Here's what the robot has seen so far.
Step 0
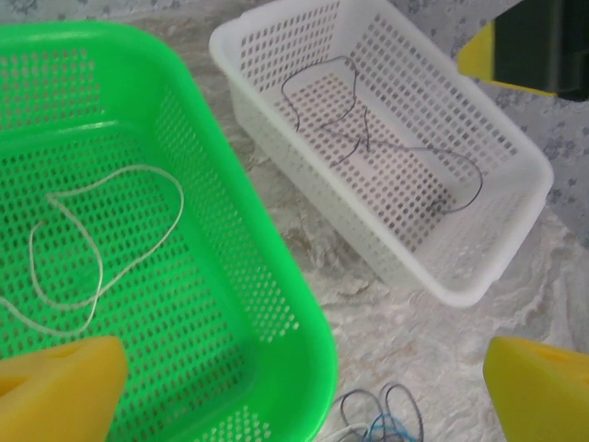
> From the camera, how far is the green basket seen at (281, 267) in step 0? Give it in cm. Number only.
27.3
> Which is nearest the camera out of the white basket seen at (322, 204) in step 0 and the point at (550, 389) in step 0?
point at (550, 389) in step 0
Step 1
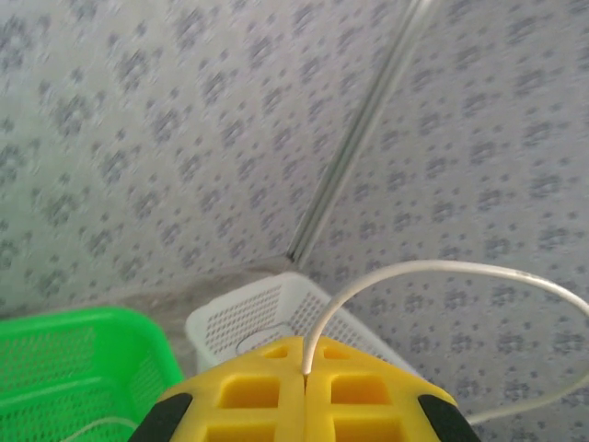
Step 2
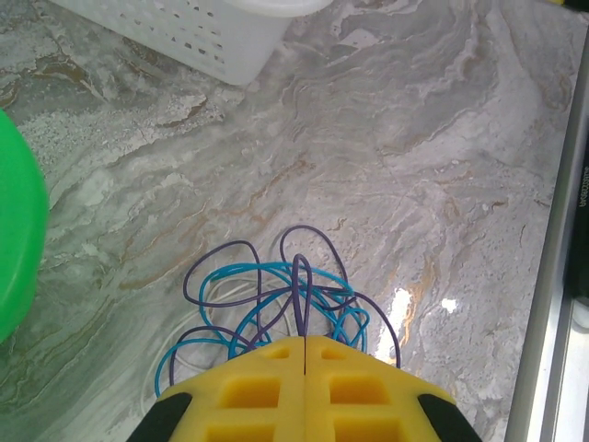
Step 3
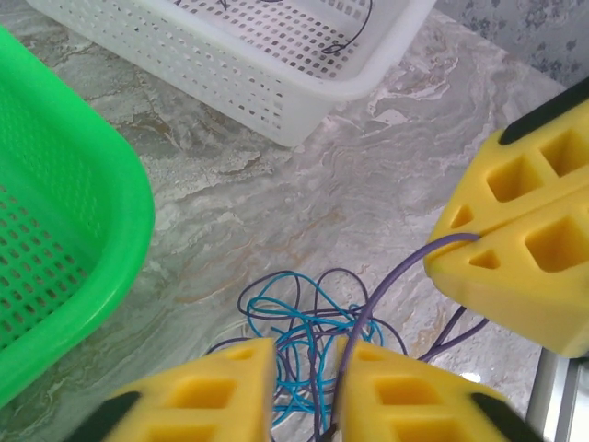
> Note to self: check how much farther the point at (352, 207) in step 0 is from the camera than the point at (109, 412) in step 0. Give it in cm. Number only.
21.9
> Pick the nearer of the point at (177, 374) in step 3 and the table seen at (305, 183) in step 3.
point at (177, 374) in step 3
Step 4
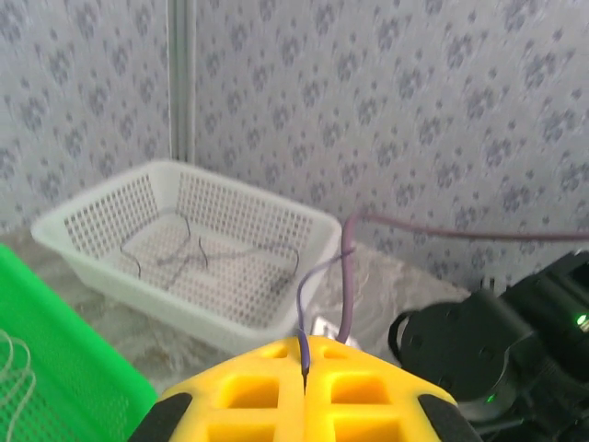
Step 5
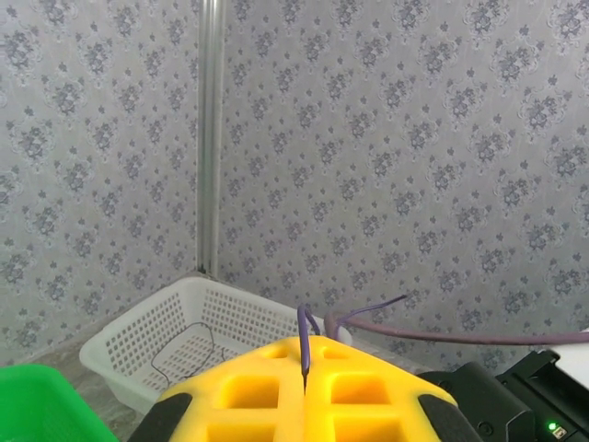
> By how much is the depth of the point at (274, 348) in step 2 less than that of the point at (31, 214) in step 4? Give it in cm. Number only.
53.8
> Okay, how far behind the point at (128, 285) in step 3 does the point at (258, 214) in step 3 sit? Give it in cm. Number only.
13.3
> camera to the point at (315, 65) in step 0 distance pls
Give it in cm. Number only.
49.5
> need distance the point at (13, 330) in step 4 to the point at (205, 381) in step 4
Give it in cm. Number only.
47.7
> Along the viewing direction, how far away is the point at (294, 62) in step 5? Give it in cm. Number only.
72.2
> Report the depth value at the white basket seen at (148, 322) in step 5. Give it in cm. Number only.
61.5
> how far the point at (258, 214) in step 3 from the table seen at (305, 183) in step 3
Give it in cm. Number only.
4.9
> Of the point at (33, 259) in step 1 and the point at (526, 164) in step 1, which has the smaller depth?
point at (33, 259) in step 1
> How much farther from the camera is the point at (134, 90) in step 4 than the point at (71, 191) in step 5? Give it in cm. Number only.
9.4
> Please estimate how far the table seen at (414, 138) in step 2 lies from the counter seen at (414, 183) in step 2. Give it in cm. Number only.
3.9
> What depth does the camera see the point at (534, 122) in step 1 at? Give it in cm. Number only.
59.1
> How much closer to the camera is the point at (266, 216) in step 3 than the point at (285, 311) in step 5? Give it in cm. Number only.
36.8
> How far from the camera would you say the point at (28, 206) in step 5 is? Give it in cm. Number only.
56.5
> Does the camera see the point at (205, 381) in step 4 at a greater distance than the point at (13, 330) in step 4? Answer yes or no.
no
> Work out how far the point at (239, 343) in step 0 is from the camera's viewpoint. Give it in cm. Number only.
32.9
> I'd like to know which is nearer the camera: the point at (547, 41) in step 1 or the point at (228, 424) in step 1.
point at (228, 424) in step 1
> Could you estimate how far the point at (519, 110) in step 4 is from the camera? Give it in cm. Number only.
55.1
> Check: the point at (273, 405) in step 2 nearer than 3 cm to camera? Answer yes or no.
no
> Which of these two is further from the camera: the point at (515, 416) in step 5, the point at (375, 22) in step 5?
point at (375, 22) in step 5
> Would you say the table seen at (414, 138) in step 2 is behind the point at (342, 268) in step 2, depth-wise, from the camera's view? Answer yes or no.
yes
